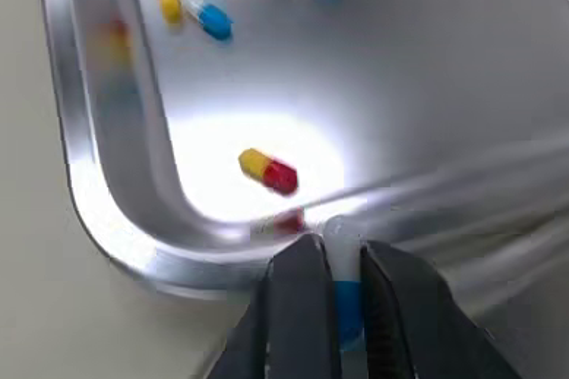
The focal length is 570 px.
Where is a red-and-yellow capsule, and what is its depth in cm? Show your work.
Pixel: (262, 167)
Edges: (239, 157), (298, 186)
Span in the image = √((298 - 239)² + (186 - 157)²) = 66 px
Actual span ≈ 2.2 cm
Distance = focal length × actual span / span in the image = 570 × 2.2 / 66 = 19.0 cm
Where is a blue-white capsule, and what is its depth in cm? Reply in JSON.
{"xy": [350, 258], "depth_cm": 10.0}
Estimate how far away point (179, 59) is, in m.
0.209
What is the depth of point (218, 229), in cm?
18.1
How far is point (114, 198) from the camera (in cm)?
16.5
